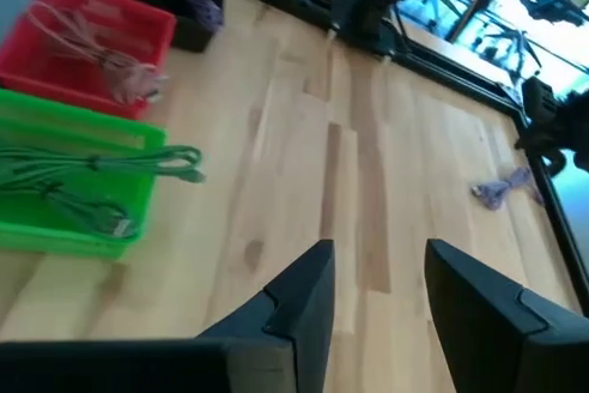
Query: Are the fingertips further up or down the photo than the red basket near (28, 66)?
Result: Down
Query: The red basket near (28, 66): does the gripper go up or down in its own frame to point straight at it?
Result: Up
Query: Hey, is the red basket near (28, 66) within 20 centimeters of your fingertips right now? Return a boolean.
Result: False
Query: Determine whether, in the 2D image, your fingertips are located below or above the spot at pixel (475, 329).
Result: Above
